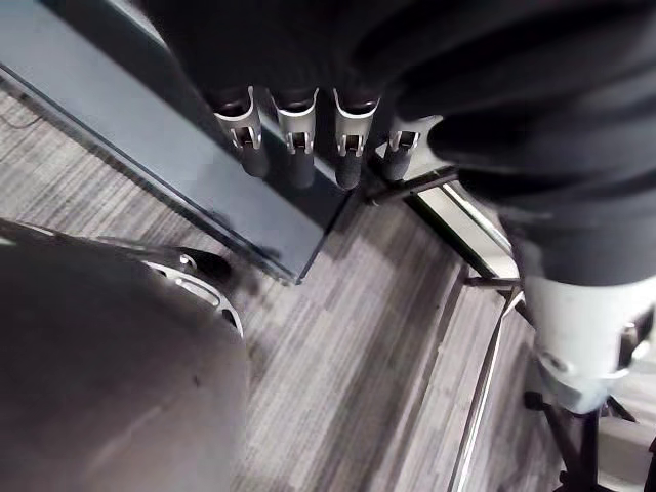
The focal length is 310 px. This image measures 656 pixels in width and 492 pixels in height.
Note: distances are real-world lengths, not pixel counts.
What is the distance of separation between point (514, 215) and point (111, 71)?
0.534 metres

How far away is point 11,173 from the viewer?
0.451 meters

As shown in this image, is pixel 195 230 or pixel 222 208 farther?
pixel 195 230

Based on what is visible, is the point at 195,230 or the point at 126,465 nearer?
the point at 126,465

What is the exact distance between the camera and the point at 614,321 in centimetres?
8.1

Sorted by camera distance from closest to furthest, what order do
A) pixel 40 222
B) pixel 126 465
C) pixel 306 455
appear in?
1. pixel 126 465
2. pixel 40 222
3. pixel 306 455

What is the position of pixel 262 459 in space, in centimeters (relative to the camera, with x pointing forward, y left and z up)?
(59.9, 14.3, -39.0)

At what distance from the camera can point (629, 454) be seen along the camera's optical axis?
3.424 ft

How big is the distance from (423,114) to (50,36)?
54.2 cm

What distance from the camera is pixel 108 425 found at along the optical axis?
0.317 ft

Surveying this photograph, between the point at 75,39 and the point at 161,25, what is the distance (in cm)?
49.1

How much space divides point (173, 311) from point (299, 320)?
504 mm

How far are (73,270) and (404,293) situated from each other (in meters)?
0.732

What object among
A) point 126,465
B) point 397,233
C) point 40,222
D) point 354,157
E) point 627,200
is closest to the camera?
point 627,200

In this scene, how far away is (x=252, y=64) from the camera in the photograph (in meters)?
0.076

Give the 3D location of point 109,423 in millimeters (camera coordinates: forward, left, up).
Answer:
(97, 71, -52)

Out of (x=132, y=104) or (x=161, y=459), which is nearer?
(x=161, y=459)

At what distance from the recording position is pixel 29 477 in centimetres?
7.2

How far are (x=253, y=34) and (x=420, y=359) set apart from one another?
83.5 cm

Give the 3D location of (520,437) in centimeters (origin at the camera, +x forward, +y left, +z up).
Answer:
(97.8, -57.1, -56.5)

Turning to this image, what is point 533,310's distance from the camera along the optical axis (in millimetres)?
94

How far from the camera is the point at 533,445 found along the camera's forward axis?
3.295 feet

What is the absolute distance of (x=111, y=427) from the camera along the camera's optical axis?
0.097m
